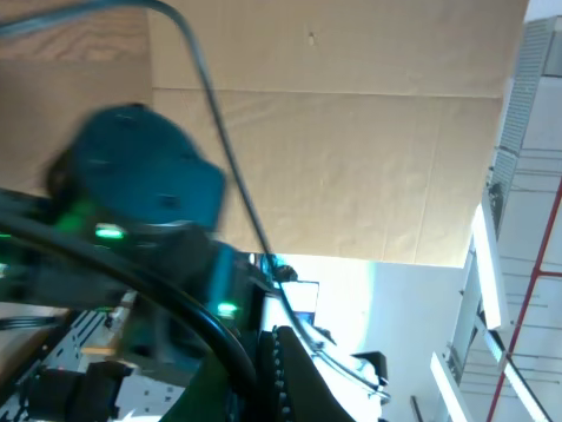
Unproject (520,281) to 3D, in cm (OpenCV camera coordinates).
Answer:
(207.4, 61.1, 343.4)

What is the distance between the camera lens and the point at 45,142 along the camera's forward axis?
51.8 cm

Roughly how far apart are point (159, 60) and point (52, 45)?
0.369 metres

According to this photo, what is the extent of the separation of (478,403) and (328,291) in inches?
71.09

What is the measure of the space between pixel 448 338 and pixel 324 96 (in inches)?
157.67

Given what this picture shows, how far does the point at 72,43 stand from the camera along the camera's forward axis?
0.563 metres

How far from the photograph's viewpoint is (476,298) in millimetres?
3804

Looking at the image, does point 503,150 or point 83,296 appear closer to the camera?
point 83,296

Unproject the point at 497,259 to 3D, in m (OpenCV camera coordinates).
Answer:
(1.747, 0.397, 3.188)

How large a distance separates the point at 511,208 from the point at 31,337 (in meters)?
3.557

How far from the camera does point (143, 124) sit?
159 millimetres

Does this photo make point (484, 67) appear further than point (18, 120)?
Yes

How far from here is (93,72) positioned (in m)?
0.628

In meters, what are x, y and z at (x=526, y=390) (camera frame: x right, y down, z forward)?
(1.664, 1.225, 2.684)

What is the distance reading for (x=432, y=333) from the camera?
4.129 m

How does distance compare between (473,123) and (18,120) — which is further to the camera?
(473,123)

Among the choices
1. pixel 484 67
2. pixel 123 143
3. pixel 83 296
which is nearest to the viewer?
pixel 123 143

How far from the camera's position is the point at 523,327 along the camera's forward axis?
3.537 meters

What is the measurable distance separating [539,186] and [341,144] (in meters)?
2.979

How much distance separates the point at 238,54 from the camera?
2.785 ft

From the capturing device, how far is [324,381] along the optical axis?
2.65 inches

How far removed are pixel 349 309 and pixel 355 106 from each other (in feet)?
11.578

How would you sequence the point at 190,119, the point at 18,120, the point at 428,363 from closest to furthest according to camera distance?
the point at 18,120 < the point at 190,119 < the point at 428,363
